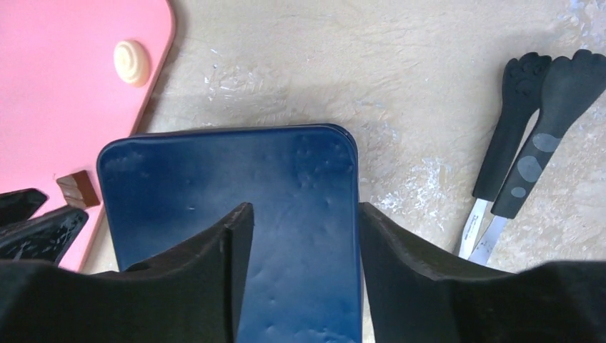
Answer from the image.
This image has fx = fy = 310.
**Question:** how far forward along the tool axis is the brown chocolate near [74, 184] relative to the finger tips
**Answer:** 8.6 centimetres

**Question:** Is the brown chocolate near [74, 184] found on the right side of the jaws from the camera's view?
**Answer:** no

